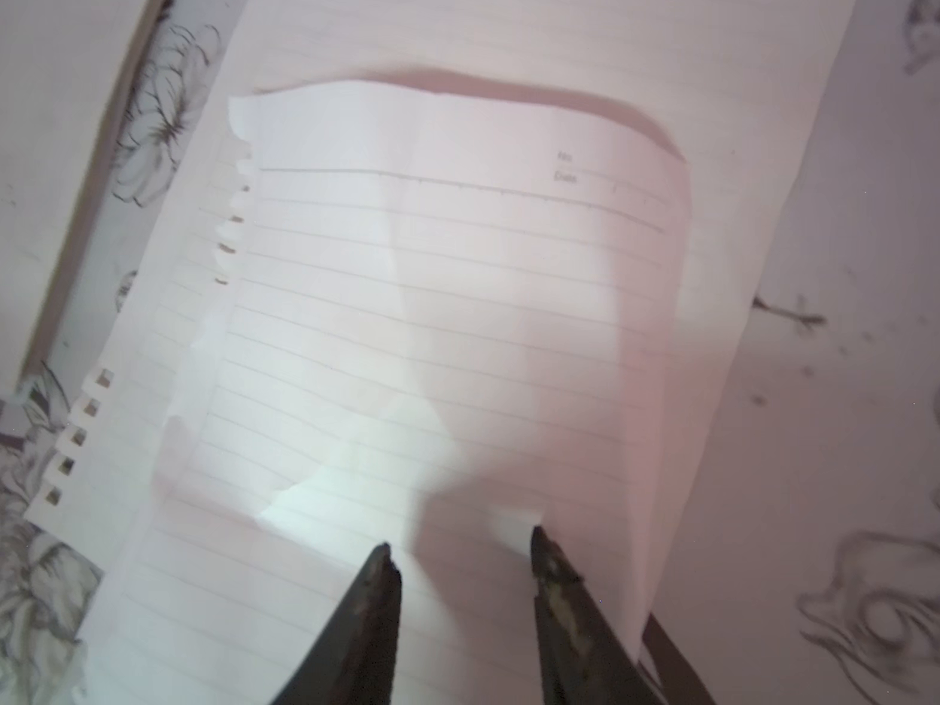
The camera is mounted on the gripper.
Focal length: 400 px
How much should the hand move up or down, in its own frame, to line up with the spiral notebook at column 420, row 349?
up by 3.6 cm
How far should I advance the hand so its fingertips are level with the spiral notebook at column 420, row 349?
about 3.5 cm
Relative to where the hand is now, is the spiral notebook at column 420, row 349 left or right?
left
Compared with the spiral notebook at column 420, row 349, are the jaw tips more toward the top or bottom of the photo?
bottom
